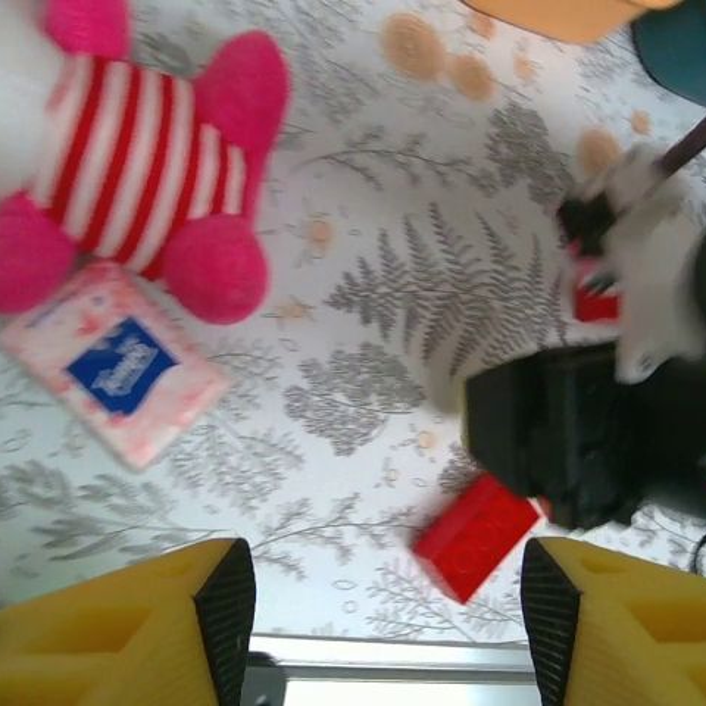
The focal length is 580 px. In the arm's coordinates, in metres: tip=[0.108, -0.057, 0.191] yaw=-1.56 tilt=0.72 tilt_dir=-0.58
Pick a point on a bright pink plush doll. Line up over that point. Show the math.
Bright pink plush doll: pixel (144, 183)
Where the gripper would land: (207, 477)
Gap right in the picture ≈ -0.034 m
Gap up in the picture ≈ 0.108 m
Picture right, in the arm's axes = (cos(yaw), sin(yaw)) = (cos(-1.56), sin(-1.56)) = (0.011, -1.000)
Picture up, in the arm's axes = (-sin(yaw), cos(yaw)) = (1.000, 0.011)
Move = gap right × picture right + gap up × picture up = -0.034 × (0.011, -1.000) + 0.108 × (1.000, 0.011) = (0.108, 0.035) m
Target = tip + move = (0.108, -0.057) + (0.108, 0.035) = (0.216, -0.022) m
Distance to move = √(0.108² + 0.035²) = 0.114 m
Lined up to begin with (within 0.02 m)? 0.114 ≥ 0.02, so no
